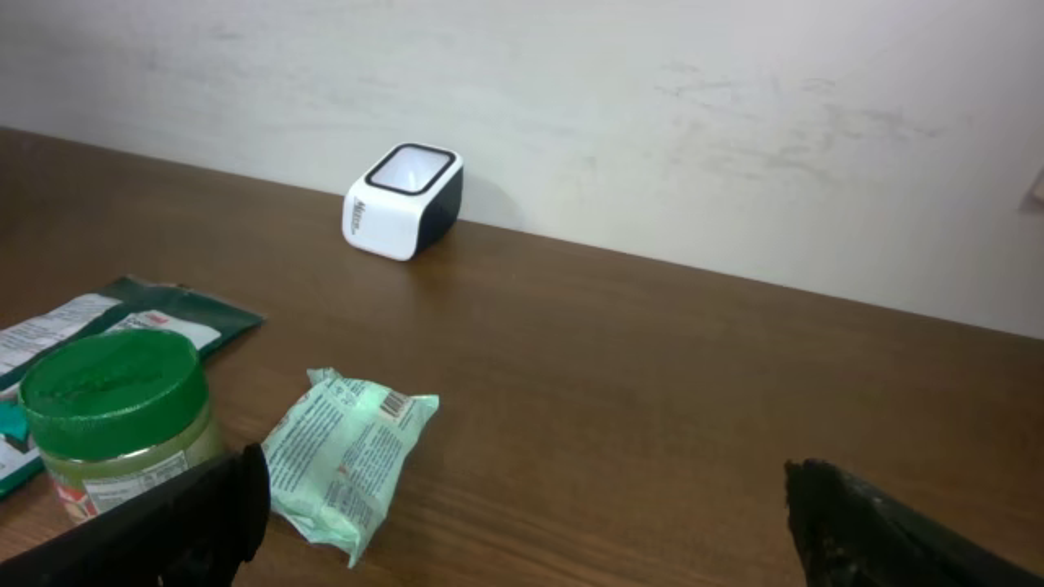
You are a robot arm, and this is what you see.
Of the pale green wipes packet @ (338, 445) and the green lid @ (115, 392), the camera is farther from the pale green wipes packet.
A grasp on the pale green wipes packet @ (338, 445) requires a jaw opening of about 6 centimetres.
